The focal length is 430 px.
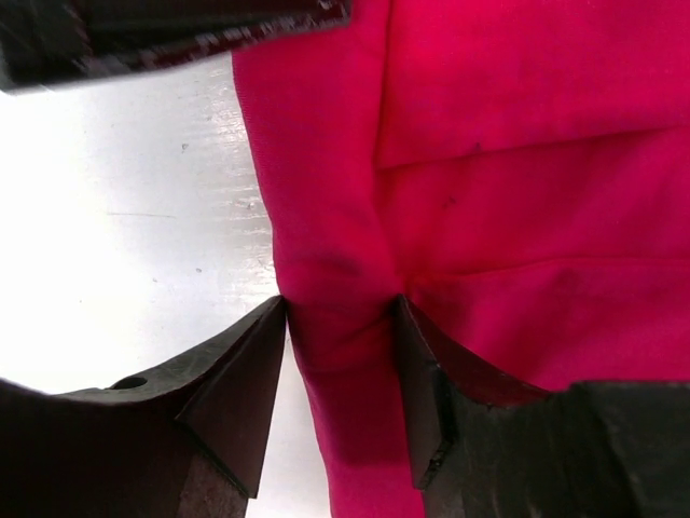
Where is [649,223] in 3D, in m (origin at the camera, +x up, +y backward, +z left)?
(0.010, -0.125, -0.088)

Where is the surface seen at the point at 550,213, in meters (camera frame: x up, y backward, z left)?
(0.014, -0.131, -0.061)

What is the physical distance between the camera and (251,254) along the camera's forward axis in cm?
16.3

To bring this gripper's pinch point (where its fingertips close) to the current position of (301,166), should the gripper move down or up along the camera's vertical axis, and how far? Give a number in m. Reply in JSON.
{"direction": "up", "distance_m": 0.046}

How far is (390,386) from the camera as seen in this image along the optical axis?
0.480 feet

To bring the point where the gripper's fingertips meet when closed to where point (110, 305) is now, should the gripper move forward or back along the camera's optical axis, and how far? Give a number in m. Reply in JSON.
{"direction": "forward", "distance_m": 0.035}

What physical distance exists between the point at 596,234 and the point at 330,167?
84 mm

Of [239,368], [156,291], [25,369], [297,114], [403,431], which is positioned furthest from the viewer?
[25,369]

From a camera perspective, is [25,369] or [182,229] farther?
[25,369]

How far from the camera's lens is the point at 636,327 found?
0.130 meters

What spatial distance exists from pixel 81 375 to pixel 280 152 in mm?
155

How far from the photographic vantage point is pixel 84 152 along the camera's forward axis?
0.168m

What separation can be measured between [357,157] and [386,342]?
62 millimetres

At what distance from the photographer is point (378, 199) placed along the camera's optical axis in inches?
5.52

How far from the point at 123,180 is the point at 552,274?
0.162 metres

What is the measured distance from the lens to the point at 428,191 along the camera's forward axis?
138 mm

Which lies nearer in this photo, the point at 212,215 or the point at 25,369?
the point at 212,215

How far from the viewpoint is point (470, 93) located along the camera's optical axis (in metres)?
0.126

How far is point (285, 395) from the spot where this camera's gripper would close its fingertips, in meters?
0.052

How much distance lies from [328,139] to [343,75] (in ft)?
0.062

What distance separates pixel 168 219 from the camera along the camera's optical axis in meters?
0.167

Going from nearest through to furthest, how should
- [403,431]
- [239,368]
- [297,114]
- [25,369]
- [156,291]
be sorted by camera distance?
1. [239,368]
2. [297,114]
3. [403,431]
4. [156,291]
5. [25,369]

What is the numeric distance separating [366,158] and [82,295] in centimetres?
14.4

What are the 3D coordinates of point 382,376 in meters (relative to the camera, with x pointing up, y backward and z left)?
(-0.041, -0.145, -0.010)

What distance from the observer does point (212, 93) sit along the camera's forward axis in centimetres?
15.0

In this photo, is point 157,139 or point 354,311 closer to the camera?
point 354,311

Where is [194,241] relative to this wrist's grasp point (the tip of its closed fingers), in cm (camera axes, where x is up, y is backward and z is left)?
(2.5, -1.8, 5.7)
